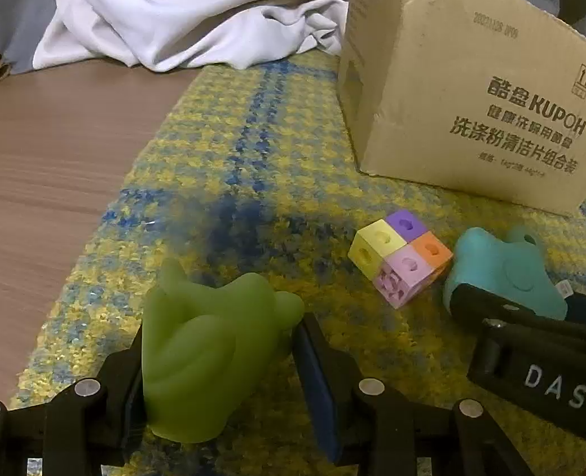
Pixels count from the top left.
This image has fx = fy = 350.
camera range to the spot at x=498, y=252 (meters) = 0.171
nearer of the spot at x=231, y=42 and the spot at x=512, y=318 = spot at x=512, y=318
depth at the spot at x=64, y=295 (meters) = 0.141
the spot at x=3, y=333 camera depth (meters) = 0.122
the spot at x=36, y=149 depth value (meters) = 0.225
